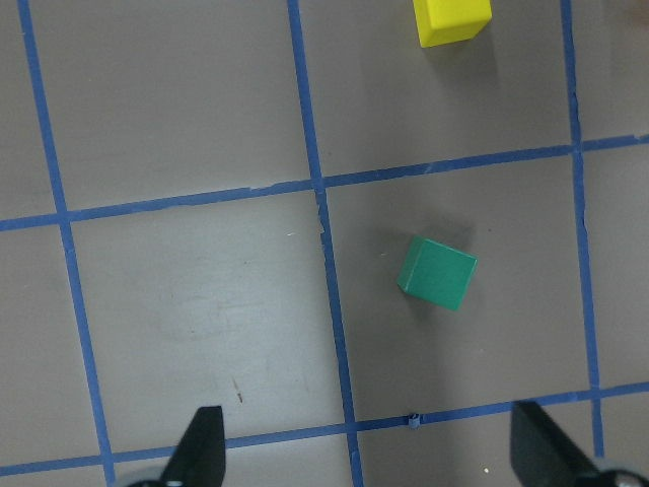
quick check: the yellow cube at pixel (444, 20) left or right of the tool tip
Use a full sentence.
Measured against the claw, the yellow cube at pixel (444, 20) lies right.

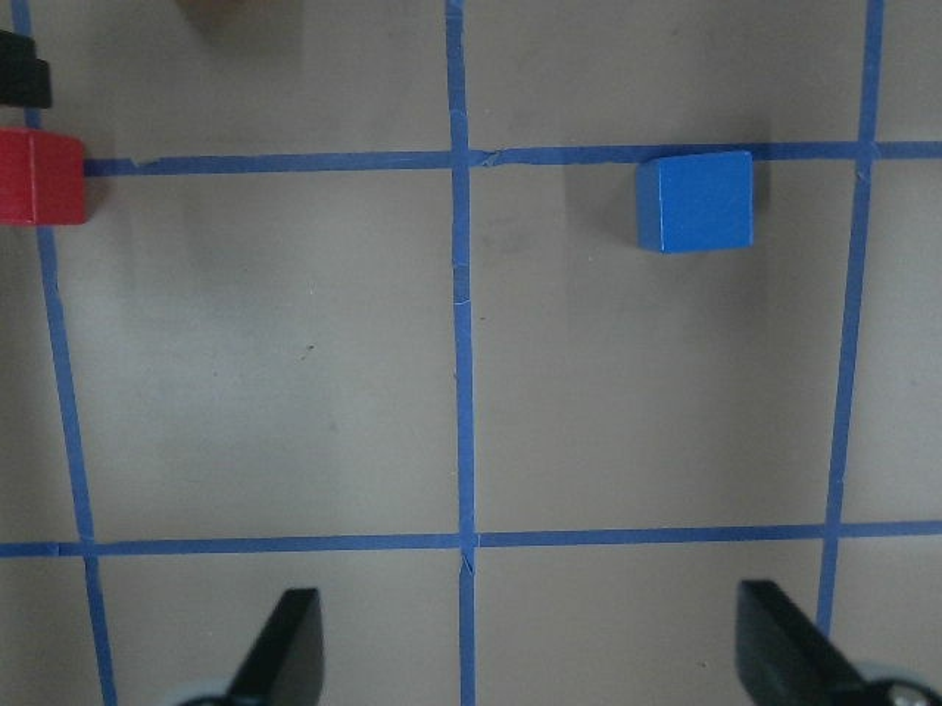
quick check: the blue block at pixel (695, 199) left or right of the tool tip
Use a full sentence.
Measured against the claw, the blue block at pixel (695, 199) lies right.

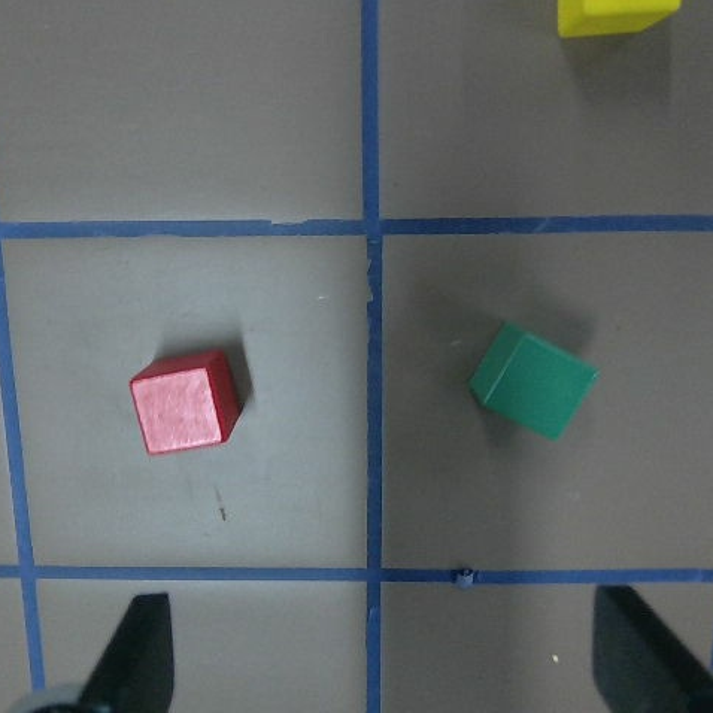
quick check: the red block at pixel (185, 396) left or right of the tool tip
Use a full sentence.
Measured against the claw, the red block at pixel (185, 396) lies left.

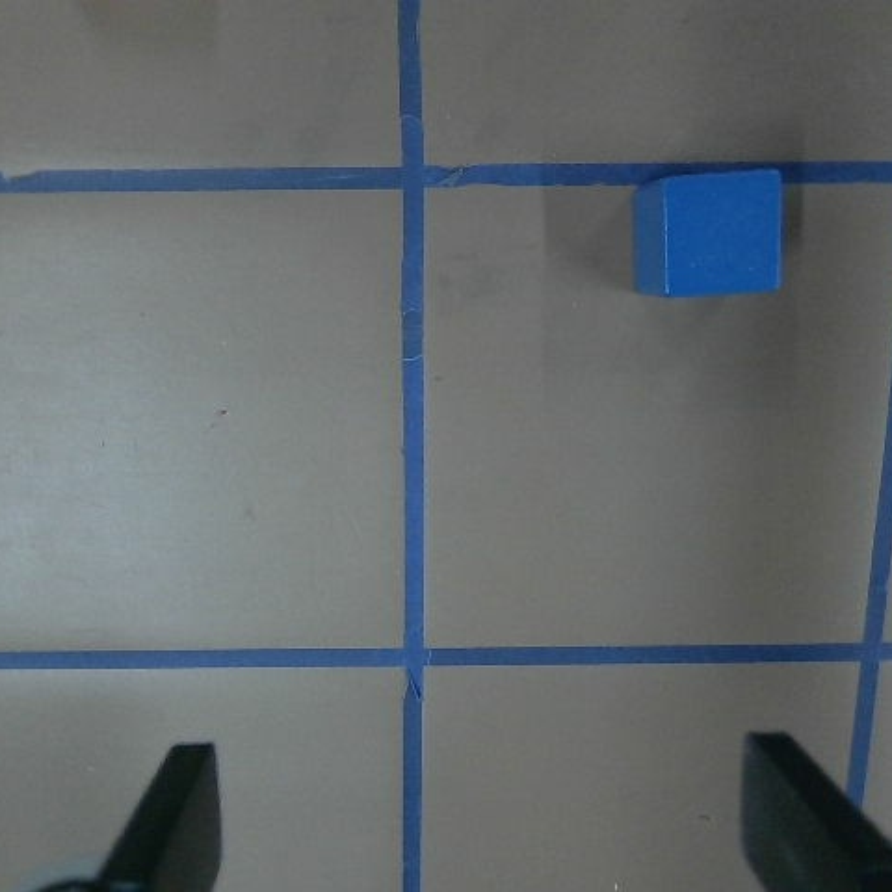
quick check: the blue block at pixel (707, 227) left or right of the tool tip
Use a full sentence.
Measured against the claw, the blue block at pixel (707, 227) lies right.

